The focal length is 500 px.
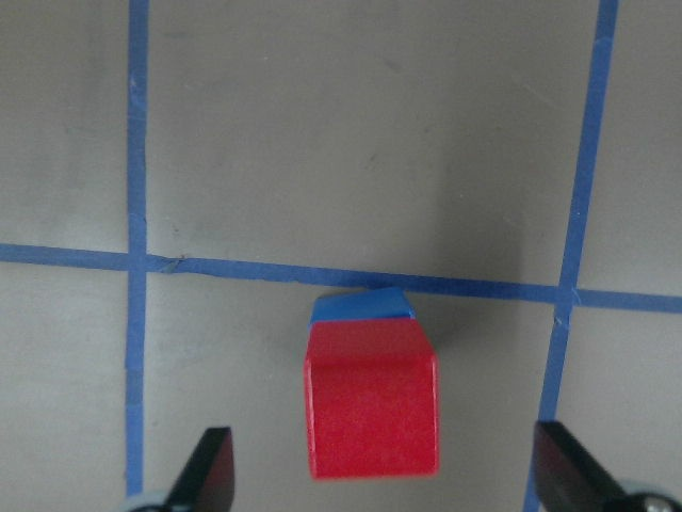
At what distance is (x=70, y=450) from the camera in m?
0.288

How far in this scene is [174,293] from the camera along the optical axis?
27.3 cm

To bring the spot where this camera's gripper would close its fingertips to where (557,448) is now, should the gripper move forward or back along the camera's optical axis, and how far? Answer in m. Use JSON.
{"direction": "back", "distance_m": 0.032}

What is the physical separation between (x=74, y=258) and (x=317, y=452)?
17.8 cm

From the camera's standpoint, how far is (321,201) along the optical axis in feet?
0.869

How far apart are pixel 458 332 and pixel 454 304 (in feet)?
0.053

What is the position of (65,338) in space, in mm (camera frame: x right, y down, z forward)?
(-155, 46, 276)

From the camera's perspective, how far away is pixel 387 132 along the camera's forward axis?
259 mm

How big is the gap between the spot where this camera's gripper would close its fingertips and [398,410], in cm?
1.8

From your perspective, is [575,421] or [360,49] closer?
[360,49]

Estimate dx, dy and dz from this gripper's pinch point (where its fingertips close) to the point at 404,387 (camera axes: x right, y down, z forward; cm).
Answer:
(1.0, -1.1, 1.5)

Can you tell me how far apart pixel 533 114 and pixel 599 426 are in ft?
0.598

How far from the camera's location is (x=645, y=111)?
25.8 cm

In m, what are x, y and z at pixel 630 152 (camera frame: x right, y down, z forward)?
(0.152, -0.055, 0.261)

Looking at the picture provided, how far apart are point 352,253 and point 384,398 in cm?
10.7

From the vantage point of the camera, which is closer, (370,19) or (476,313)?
(370,19)

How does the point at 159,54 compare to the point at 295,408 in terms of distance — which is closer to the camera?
the point at 159,54

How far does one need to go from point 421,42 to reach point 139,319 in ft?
0.692

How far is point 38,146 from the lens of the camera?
25.9cm

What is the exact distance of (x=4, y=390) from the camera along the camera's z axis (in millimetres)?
281

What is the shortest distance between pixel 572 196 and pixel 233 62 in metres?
0.191

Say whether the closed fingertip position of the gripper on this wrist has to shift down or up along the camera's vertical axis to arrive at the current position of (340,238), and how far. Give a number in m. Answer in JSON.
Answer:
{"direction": "up", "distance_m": 0.067}

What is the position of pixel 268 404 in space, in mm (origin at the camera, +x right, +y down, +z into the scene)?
(-43, 85, 284)

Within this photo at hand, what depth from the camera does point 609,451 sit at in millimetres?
291

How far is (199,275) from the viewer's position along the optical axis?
271mm
